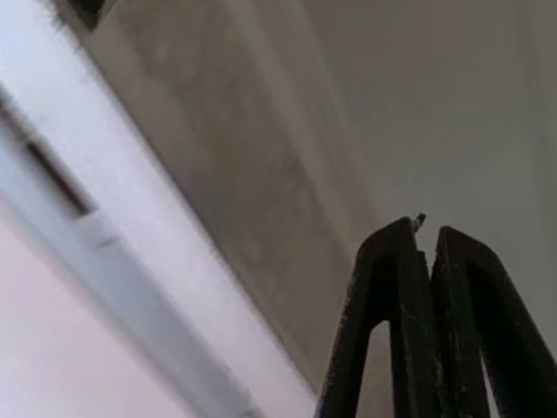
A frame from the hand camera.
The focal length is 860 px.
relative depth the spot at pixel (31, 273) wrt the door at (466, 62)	36.0 centimeters
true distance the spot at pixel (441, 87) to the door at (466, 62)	2.8 centimeters
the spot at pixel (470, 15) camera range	66.1 centimeters
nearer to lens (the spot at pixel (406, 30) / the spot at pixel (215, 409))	The spot at pixel (406, 30)
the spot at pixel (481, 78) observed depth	69.6 centimeters
